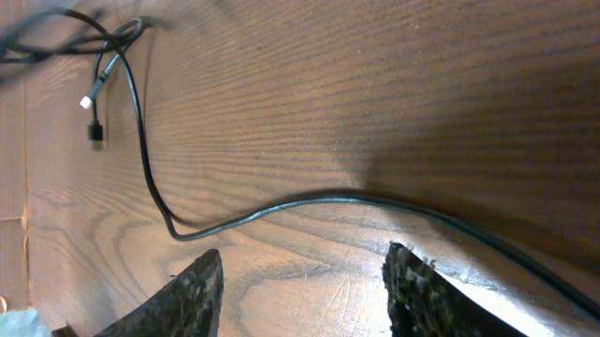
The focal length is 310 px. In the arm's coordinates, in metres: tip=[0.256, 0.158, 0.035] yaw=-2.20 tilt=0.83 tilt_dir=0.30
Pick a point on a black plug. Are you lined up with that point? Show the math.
Black plug: at (95, 127)
Spot straight below the gripper: (369, 251)
Error right in the image ≈ -0.353 m
Error up in the image ≈ 0.088 m
Image right, in the arm's axes = (cos(yaw), sin(yaw)) = (cos(-2.20), sin(-2.20)) = (-0.589, -0.808)
Image up, in the arm's axes = (-sin(yaw), cos(yaw)) = (0.808, -0.589)
Move = error right × image right + error up × image up = -0.353 × (-0.589, -0.808) + 0.088 × (0.808, -0.589) = (0.279, 0.233) m
New position = tip + move = (0.256, 0.158) + (0.279, 0.233) = (0.535, 0.391) m
Length of the move = √(0.279² + 0.233²) = 0.363 m
Lined up (within 0.02 m)? 0.363 ≥ 0.02, so no
